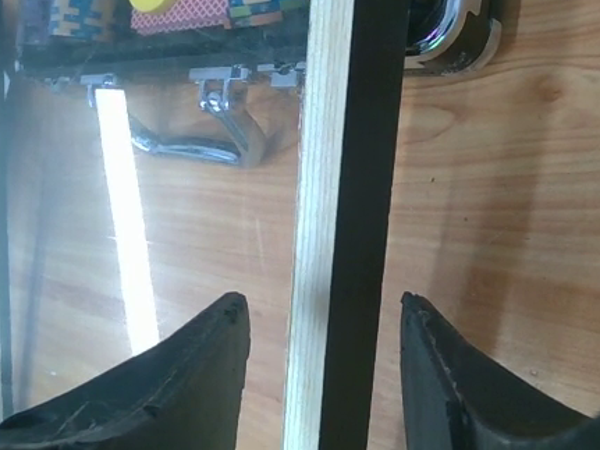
Operator: distance camera the point at x=514, y=336
Robot: The camera is 16.9 cm from the point at x=514, y=336.
Operator: Is the camera more than 10 cm away from the point at x=518, y=371? Answer yes or no.
Robot: yes
Operator: What's the depth to the point at x=581, y=138?
Robot: The camera is 15.8 cm from the point at x=581, y=138.
Operator: From where this photo was taken, how far away is the point at x=485, y=55?
Robot: 16.4 cm or so.
Operator: Find the real distance, not the image one, between the point at x=501, y=130 and the point at x=518, y=371.
Robot: 7.1 cm
Operator: how far away is the point at x=538, y=329 from the point at x=485, y=55
Robot: Roughly 7.9 cm.
